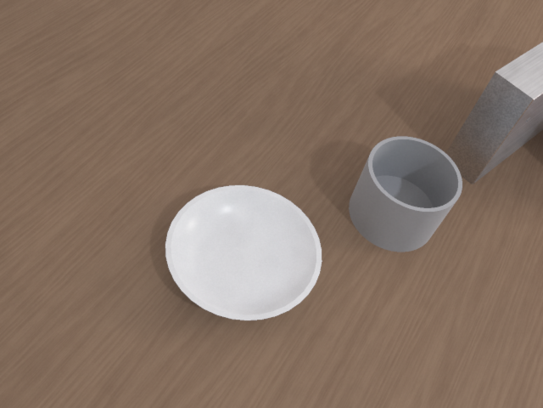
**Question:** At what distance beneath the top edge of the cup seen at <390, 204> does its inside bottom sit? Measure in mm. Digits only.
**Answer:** 36

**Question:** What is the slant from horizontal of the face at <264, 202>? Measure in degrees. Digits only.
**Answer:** 48

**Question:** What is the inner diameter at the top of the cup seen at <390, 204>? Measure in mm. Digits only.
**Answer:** 53

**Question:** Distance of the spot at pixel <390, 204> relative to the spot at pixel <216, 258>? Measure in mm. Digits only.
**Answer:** 105

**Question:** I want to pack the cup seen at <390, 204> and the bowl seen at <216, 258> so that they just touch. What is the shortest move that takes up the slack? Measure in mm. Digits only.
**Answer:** 34

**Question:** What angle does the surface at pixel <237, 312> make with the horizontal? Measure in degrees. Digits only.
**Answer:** 45

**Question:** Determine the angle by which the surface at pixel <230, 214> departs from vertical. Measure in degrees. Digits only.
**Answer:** 58

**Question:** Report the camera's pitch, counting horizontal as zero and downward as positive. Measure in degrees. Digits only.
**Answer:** 53

